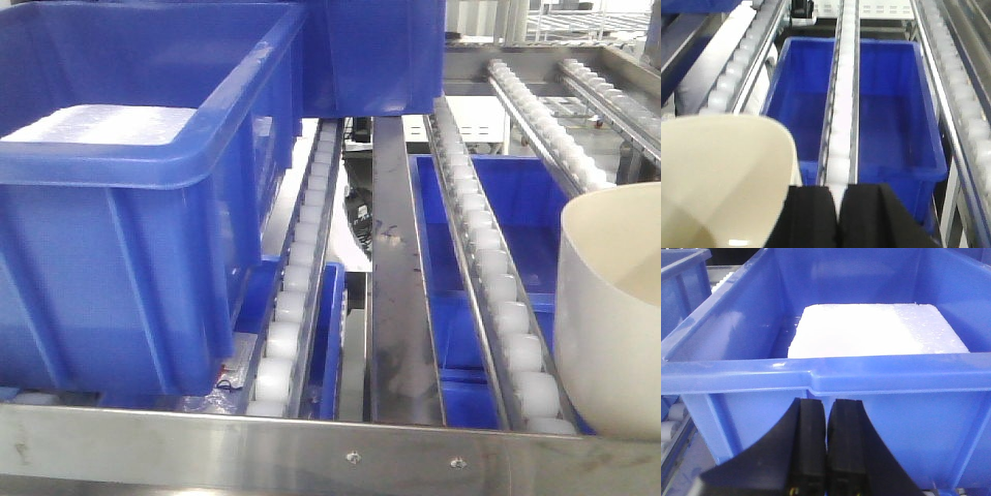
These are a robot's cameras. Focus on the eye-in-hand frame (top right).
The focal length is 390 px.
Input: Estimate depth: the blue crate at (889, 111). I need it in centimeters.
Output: About 99.3 centimeters.
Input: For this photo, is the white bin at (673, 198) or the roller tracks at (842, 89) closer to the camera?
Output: Should be the white bin.
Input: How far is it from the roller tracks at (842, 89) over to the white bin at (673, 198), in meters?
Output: Roughly 0.247 meters.
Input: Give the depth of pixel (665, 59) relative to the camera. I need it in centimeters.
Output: Roughly 48.1 centimeters from the viewpoint.
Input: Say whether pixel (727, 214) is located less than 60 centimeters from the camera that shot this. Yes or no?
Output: yes
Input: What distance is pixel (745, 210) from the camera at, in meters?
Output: About 0.297 meters from the camera.
